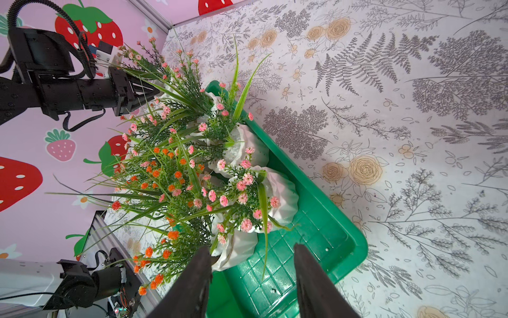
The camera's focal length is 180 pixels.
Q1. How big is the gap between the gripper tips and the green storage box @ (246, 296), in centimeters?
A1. 26.3 centimeters

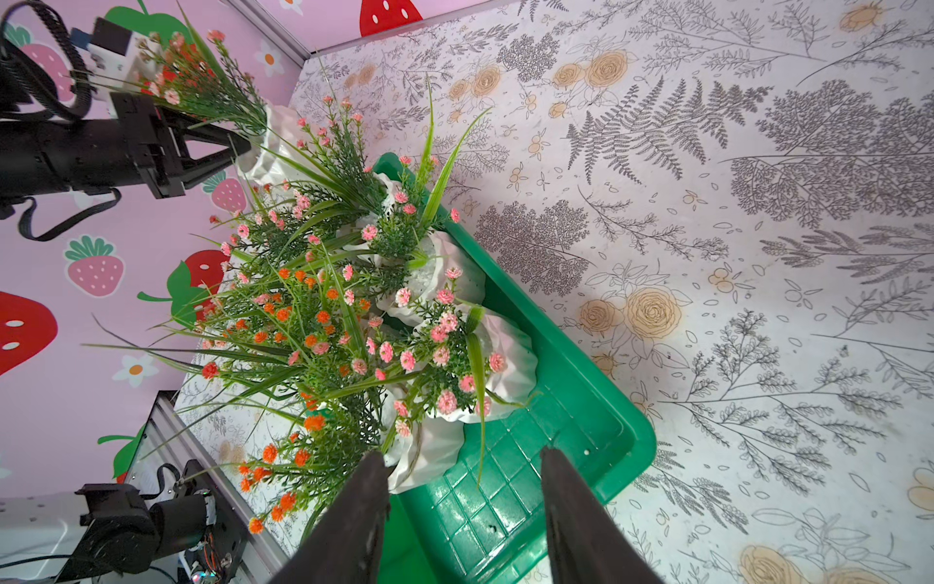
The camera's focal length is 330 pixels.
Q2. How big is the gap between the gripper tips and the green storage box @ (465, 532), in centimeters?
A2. 25.1 centimeters

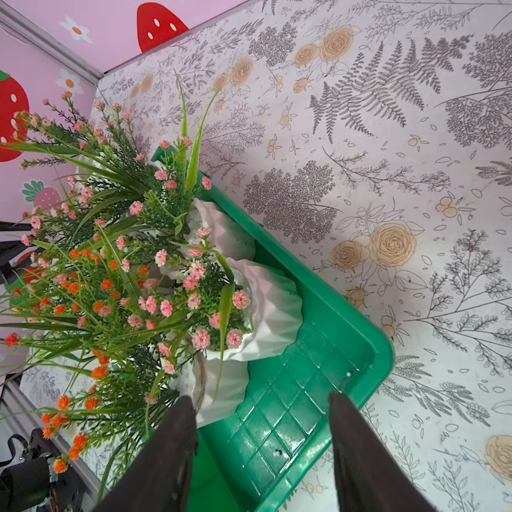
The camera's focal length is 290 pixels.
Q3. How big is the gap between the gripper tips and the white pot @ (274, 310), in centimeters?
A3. 15.6 centimeters

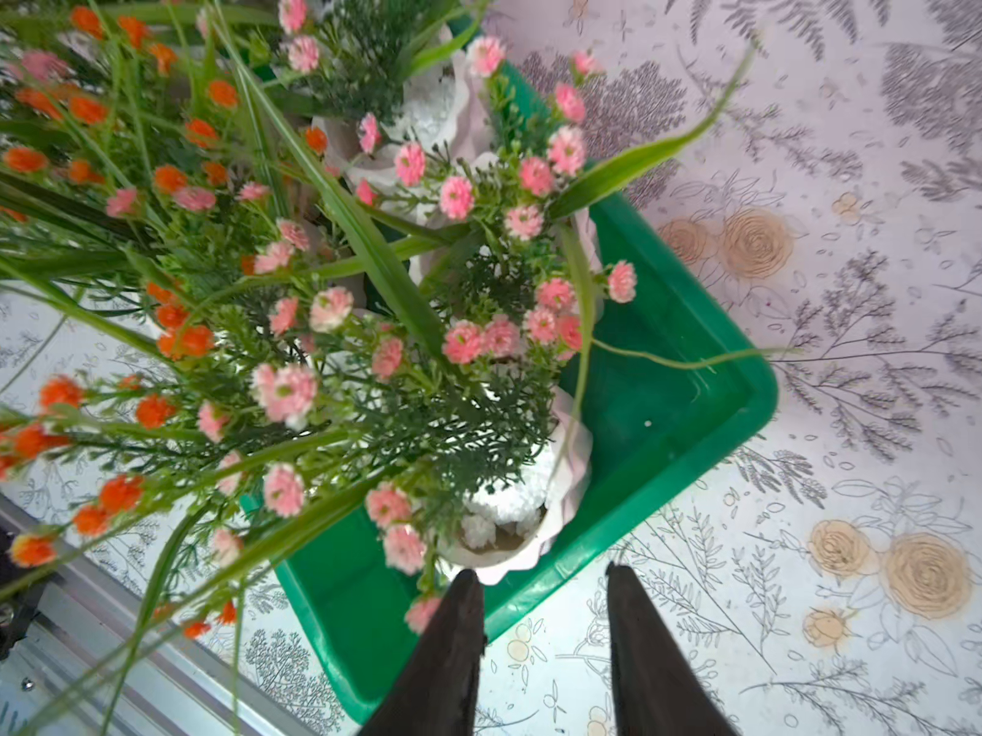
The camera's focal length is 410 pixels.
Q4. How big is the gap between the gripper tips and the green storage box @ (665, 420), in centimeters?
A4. 16.2 centimeters

